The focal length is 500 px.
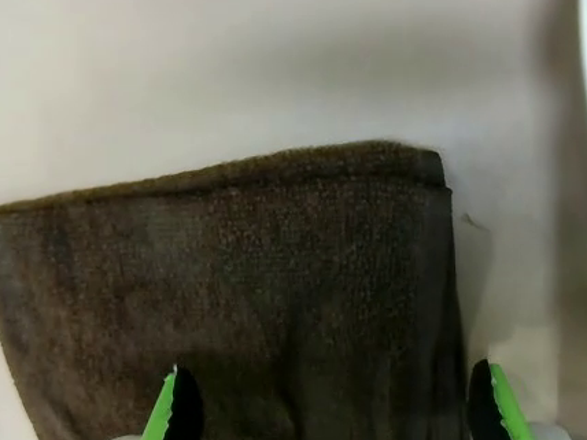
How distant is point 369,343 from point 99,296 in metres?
0.089

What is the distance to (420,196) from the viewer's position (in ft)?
0.422

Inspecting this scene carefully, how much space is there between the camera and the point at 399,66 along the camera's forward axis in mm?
131

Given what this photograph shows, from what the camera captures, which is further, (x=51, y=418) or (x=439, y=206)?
(x=51, y=418)

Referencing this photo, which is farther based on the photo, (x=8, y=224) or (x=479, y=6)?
(x=8, y=224)

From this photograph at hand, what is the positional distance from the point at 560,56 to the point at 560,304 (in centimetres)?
7.3

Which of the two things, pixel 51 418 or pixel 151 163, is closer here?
pixel 151 163

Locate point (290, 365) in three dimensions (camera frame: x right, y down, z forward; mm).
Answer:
(-1, 43, 146)

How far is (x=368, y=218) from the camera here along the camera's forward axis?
131mm

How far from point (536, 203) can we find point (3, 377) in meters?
0.212

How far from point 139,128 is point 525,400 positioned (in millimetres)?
150

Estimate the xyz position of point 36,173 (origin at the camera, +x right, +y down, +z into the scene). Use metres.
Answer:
(-0.089, -0.016, 0.159)

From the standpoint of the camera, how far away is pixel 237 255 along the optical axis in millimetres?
144

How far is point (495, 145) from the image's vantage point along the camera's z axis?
13.0 cm

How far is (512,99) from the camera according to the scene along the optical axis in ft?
0.417

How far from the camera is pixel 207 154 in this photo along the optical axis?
14.6cm

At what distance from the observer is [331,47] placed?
13.4cm

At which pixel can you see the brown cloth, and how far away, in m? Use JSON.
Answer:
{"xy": [220, 292], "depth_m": 0.148}
